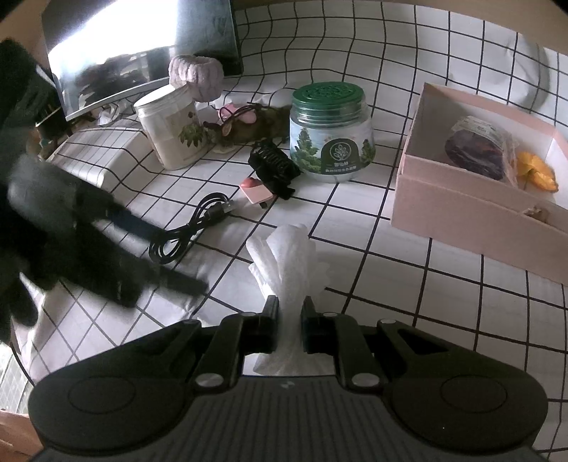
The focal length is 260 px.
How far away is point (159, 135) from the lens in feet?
0.92

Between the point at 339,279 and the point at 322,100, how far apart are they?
0.14m

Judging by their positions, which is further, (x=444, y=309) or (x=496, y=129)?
(x=496, y=129)

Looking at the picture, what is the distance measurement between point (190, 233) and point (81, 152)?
0.40 m

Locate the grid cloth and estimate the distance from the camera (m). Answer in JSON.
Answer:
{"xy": [355, 277], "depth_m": 0.181}

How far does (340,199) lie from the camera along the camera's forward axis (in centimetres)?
23.4

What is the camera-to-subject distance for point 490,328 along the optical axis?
134 millimetres

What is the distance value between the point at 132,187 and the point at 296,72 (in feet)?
0.93

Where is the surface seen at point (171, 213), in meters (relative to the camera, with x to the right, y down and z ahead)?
(-0.122, -0.029, 0.263)

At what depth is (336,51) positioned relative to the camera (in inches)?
11.75

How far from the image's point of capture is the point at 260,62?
0.35 metres

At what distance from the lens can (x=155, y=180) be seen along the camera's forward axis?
0.32m

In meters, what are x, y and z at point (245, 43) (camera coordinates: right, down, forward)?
(-0.071, -0.337, 0.358)

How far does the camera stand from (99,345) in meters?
0.17

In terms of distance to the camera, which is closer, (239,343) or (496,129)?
(239,343)

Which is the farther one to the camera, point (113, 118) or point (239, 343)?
point (113, 118)

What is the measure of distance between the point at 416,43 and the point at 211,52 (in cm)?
28.1

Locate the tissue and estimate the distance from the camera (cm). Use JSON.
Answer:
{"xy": [289, 256], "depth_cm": 13.9}

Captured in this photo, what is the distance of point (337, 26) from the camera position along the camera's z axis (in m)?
0.30
